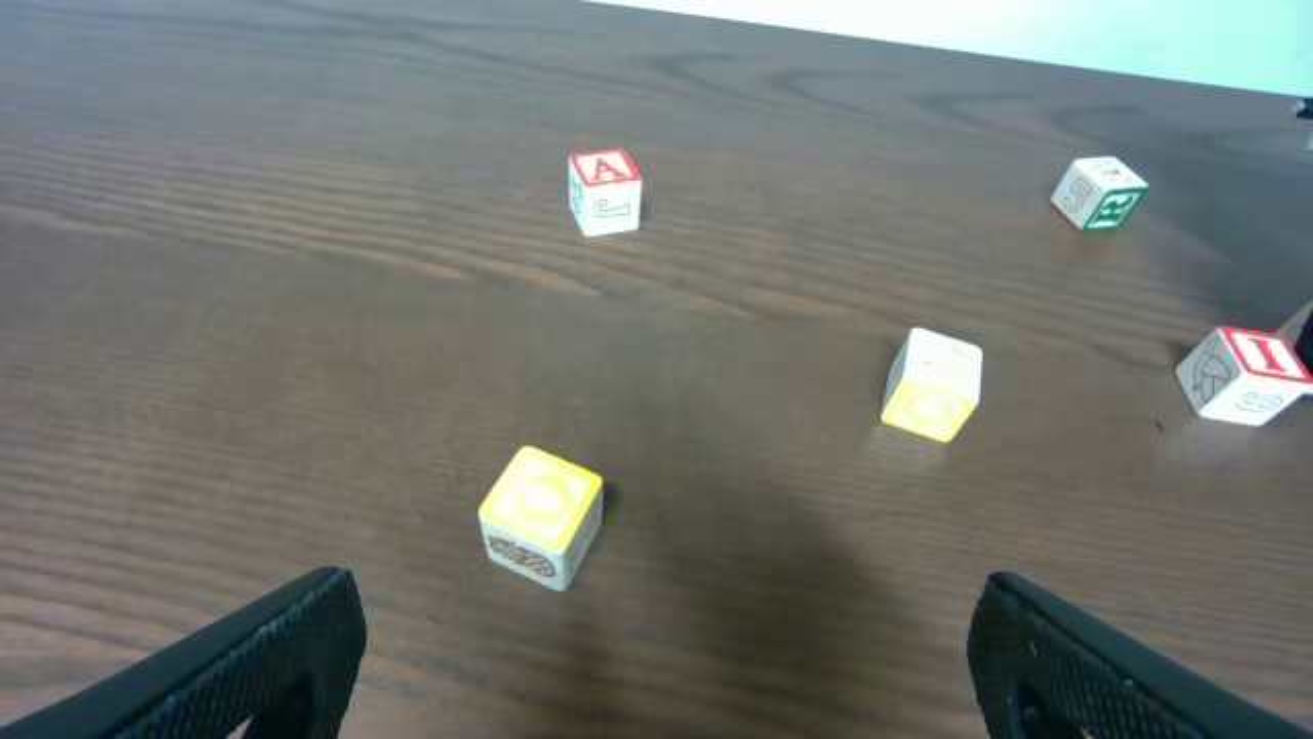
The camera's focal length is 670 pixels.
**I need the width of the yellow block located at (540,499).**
2.9 cm

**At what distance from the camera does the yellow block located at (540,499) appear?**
20.7 cm

